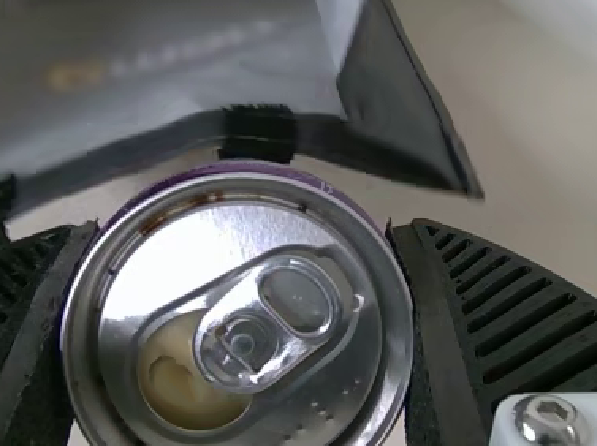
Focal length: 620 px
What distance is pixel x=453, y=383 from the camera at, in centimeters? Roughly 7.9cm.
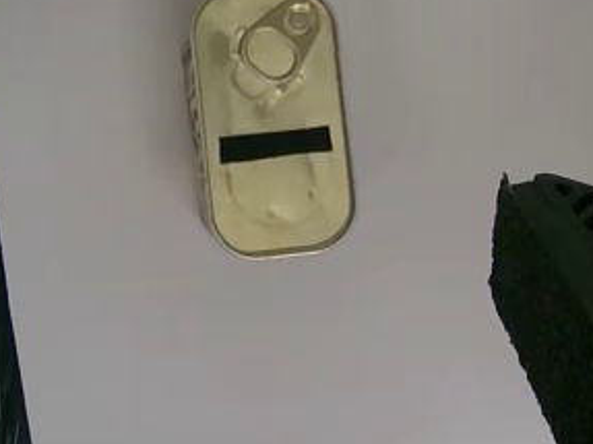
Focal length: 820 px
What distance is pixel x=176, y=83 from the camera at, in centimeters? Roughly 33.6cm.
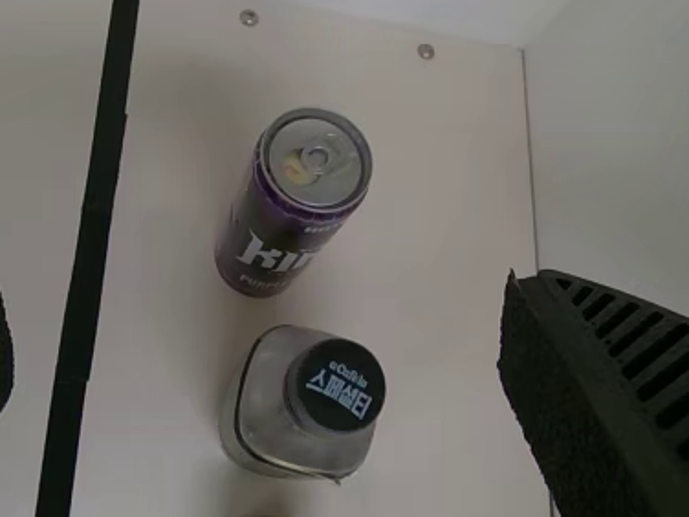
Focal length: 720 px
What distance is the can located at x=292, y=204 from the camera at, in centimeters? Roughly 33.1cm.
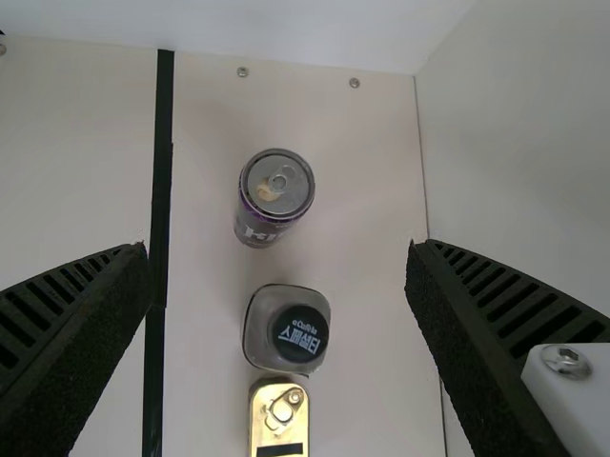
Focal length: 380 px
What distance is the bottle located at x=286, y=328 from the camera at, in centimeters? Roughly 24.2cm.
